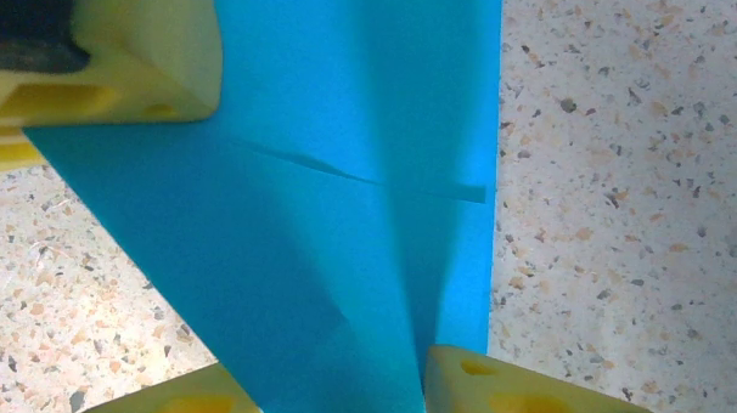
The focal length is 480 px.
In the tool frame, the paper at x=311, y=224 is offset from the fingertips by 9 mm left, 26 mm up and 12 mm forward.
